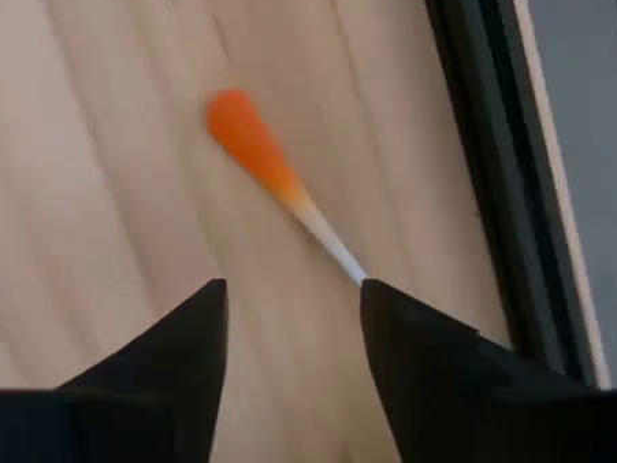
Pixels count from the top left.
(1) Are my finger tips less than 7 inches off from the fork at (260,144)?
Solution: yes
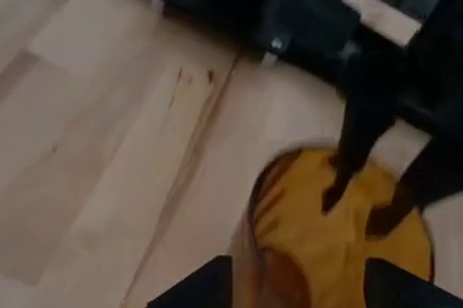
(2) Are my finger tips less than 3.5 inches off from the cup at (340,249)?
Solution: no
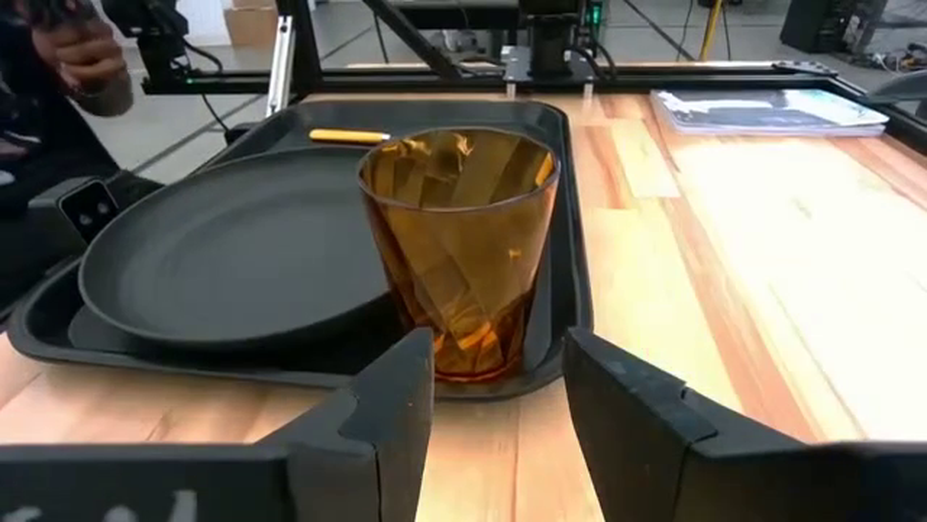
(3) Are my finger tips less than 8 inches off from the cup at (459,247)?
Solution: yes
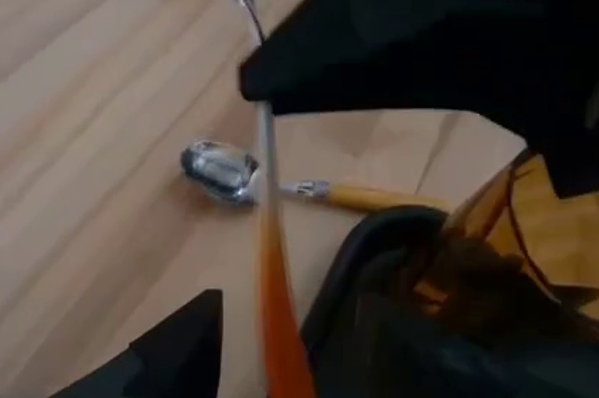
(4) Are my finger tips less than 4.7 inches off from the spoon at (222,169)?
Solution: no
